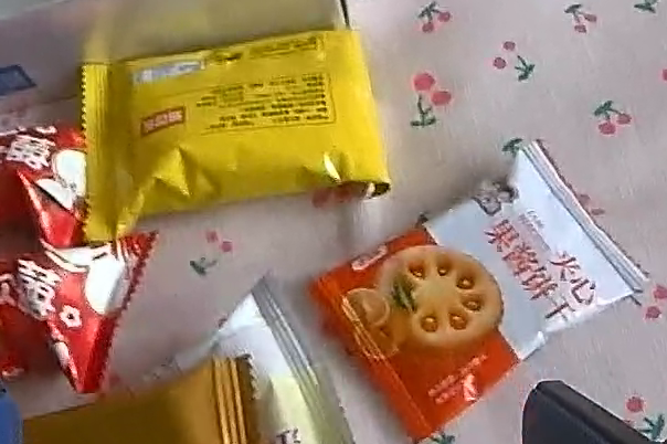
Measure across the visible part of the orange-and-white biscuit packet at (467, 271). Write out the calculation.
Real size ≈ 4.3 cm
Endpoints: (430, 219), (525, 355)
Apparent size = √((525 − 430)² + (355 − 219)²) = 166 px
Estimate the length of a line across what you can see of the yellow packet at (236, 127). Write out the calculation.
Real size ≈ 8.6 cm
Endpoints: (89, 154), (375, 103)
Apparent size = √((375 − 89)² + (154 − 103)²) = 291 px
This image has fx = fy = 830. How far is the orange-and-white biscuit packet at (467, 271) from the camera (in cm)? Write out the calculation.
Depth = focal length × real size ÷ apparent size = 830 × 4.3 ÷ 166 = 21.5 cm
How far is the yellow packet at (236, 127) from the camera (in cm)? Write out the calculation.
Depth = focal length × real size ÷ apparent size = 830 × 8.6 ÷ 291 = 24.5 cm
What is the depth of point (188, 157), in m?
0.23
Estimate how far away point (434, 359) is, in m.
0.20
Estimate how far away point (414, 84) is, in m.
0.25
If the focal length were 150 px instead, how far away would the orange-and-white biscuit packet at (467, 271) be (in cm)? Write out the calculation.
Depth = focal length × real size ÷ apparent size = 150 × 4.3 ÷ 166 = 3.9 cm
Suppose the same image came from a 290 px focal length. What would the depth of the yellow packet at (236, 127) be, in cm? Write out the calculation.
Depth = focal length × real size ÷ apparent size = 290 × 8.6 ÷ 291 = 8.6 cm
